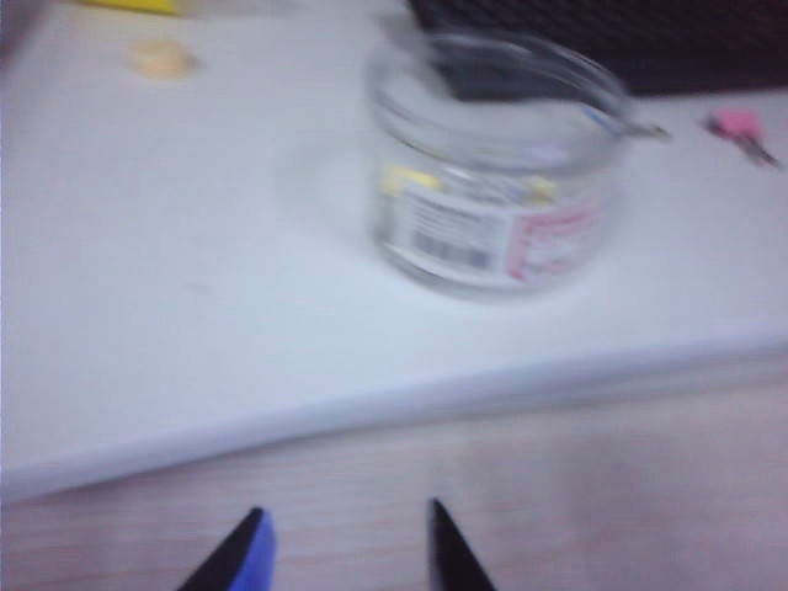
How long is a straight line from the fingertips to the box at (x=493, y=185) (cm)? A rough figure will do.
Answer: Something like 13 centimeters.
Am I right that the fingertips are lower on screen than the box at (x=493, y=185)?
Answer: Yes.
